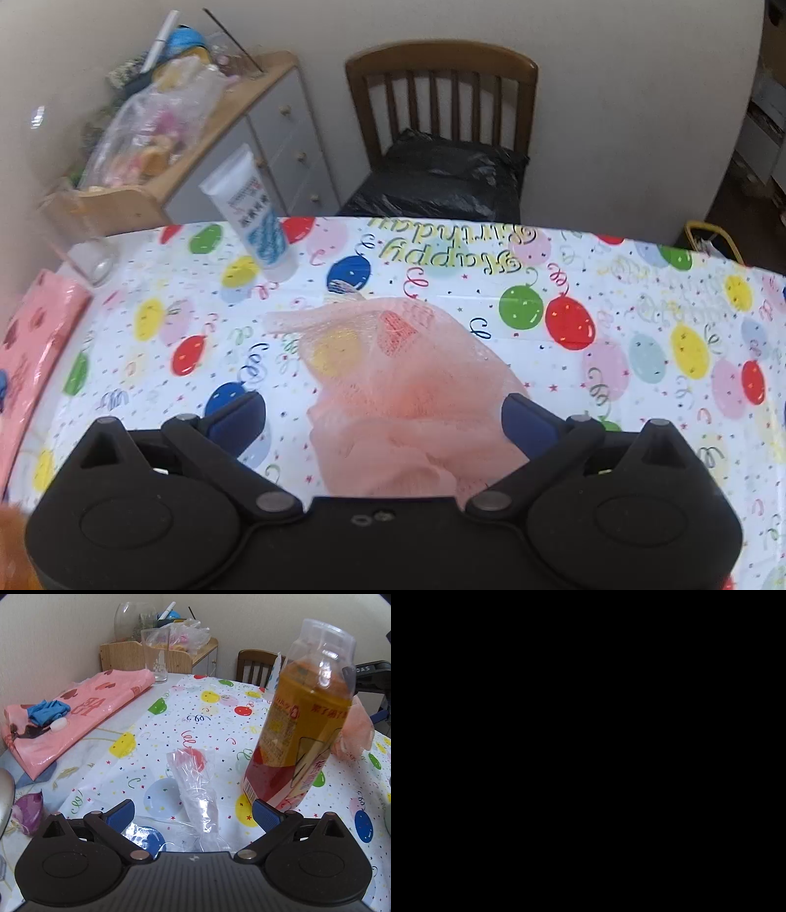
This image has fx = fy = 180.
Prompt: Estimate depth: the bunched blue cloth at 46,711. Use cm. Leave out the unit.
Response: 26.8

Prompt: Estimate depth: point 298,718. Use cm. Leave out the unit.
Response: 10.6

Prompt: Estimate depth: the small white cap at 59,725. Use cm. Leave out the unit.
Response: 25.5

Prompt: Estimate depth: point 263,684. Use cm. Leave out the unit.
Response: 97.7

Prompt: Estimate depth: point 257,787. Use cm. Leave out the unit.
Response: 16.4

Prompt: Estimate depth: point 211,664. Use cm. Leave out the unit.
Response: 81.1

